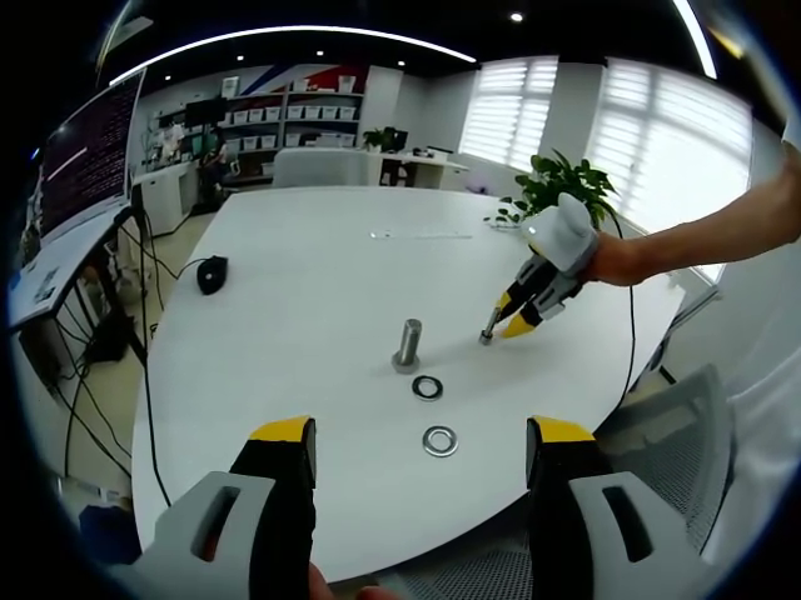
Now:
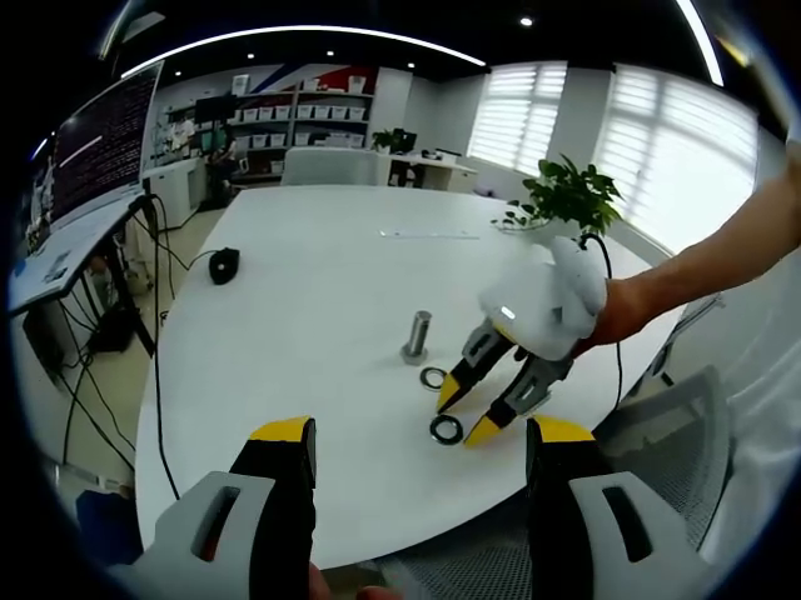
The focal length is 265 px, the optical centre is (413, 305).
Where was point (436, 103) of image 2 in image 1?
[426, 100]
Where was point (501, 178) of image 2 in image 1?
[493, 174]
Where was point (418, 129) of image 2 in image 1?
[409, 127]
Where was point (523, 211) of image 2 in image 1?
[516, 208]
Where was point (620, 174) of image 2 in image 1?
[613, 168]
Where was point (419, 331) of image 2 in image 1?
[410, 340]
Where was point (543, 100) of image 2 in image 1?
[535, 95]
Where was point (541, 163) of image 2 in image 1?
[533, 158]
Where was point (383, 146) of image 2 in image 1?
[374, 145]
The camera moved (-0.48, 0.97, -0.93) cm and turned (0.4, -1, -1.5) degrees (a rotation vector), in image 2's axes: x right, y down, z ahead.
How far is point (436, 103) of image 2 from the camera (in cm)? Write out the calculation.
Same point in image 1: (426, 100)
Lens distortion: too large to triangulate
Estimated depth ~ 405.6 cm
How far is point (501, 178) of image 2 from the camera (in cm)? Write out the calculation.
Same point in image 1: (493, 174)
Lens distortion: too large to triangulate
Estimated depth ~ 324.0 cm
